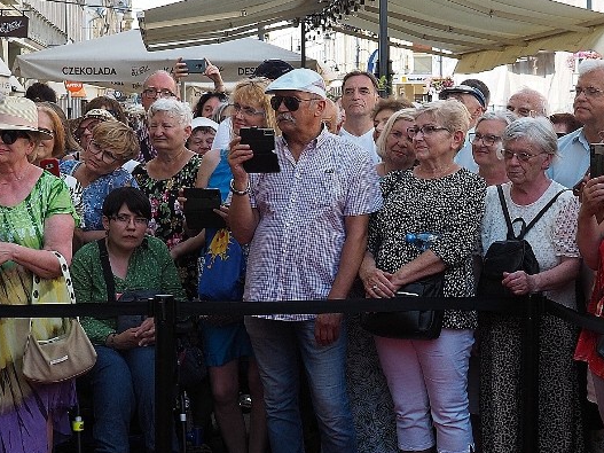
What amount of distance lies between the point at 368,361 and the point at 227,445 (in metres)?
0.93

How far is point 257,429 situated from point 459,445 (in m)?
1.17

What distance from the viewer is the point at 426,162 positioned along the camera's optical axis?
5.83 m

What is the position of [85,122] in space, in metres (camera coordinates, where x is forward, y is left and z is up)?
(8.21, 1.41, 0.68)

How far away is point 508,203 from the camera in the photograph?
597 cm

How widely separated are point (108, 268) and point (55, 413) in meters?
0.75

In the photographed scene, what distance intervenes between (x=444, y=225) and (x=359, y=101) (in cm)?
294

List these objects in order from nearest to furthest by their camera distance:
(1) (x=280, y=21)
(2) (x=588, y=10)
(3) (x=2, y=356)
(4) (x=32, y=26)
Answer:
1. (3) (x=2, y=356)
2. (2) (x=588, y=10)
3. (1) (x=280, y=21)
4. (4) (x=32, y=26)

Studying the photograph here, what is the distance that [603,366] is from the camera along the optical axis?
5.01m

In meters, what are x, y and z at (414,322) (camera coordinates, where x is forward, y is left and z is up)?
(5.57, -0.50, -0.43)

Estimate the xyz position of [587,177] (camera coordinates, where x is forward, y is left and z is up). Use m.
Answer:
(5.73, -1.32, 0.23)

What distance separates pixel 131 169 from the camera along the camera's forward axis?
7479 millimetres

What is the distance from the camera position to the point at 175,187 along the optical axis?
22.1 ft

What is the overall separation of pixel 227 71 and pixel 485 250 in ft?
34.6

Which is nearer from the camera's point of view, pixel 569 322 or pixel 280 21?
pixel 569 322

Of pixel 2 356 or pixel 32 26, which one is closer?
pixel 2 356

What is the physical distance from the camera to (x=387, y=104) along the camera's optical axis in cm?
788

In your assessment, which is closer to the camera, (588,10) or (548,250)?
(548,250)

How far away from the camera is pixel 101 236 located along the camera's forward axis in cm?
647

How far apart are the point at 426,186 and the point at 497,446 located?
126 cm

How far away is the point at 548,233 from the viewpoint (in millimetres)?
5817

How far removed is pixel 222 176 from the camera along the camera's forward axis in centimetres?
634

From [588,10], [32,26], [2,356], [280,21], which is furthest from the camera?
[32,26]
